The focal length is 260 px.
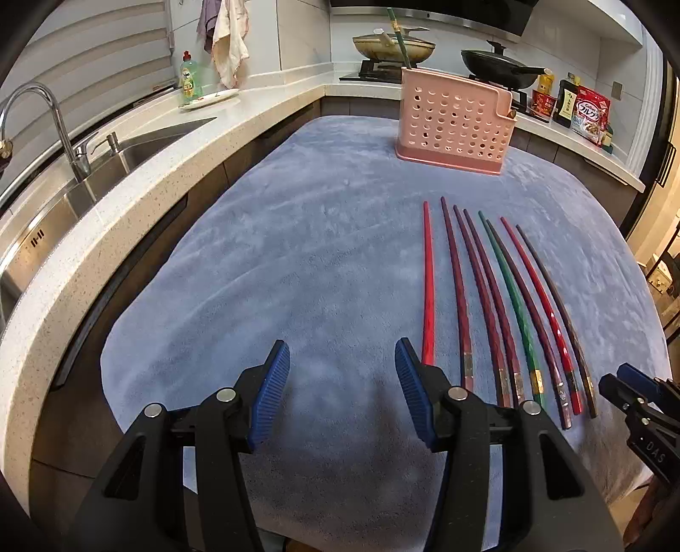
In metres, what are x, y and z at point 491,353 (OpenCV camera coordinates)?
(0.114, 0.058, 0.168)

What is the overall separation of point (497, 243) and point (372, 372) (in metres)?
0.191

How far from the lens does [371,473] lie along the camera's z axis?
0.395ft

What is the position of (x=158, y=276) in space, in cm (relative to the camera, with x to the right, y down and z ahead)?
(-17.6, 0.1, 20.8)

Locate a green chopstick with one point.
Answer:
(399, 38)

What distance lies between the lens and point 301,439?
13.4 cm

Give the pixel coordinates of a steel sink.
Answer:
(106,156)

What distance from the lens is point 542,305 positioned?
0.635 feet

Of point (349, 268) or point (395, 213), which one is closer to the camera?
point (349, 268)

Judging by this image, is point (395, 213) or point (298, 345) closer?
point (298, 345)

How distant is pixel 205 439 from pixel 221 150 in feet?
1.277

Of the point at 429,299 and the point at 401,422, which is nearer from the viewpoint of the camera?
the point at 401,422

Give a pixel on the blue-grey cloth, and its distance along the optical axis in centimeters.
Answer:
(297,254), 23.1 centimeters

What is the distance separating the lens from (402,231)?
25.2cm

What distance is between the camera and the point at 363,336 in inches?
7.10

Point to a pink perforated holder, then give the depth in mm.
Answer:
(454, 123), 307 mm

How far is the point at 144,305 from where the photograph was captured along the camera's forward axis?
0.185 m

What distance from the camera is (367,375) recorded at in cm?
16.2

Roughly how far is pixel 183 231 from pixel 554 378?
17.01 inches

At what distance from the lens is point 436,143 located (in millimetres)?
335

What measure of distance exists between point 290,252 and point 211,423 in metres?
0.184
